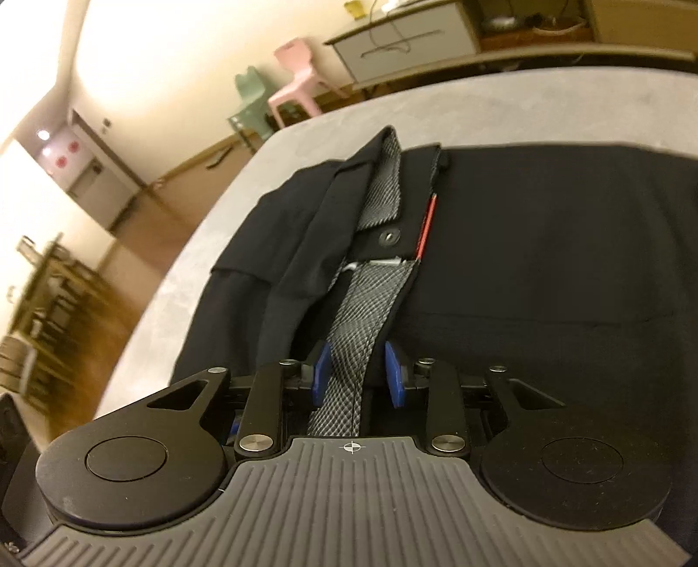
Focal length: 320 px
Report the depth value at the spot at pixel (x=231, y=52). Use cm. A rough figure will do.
168 cm
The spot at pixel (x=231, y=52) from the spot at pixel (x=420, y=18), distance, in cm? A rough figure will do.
145 cm
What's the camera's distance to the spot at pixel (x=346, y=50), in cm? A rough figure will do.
120 cm
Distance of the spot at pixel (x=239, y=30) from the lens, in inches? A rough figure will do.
59 in
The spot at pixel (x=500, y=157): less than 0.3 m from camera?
Yes
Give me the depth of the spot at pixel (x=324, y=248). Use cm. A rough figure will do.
21 cm
